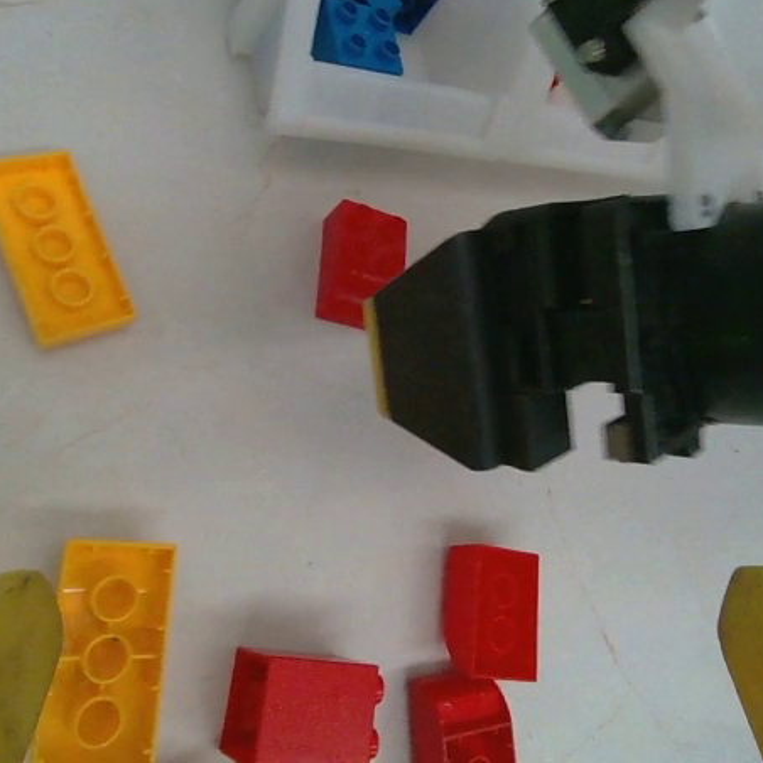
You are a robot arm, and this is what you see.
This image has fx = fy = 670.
Scanning the photo from its right edge to its left, does the centre come before or after the yellow brick @ (59, 260)? Answer: Before.
If the blue brick @ (355, 36) were exchanged with the yellow brick @ (59, 260), would the blue brick @ (355, 36) have to travel rightward in the camera's view? Answer: No.
After turning the picture upside down, would the red lego @ (363, 255) end up nearer the top edge than the blue brick @ (355, 36)? Answer: Yes.
If the picture were mirrored top-to-bottom, would the red lego @ (363, 255) then sit nearer the top edge than the blue brick @ (355, 36)? Answer: Yes.
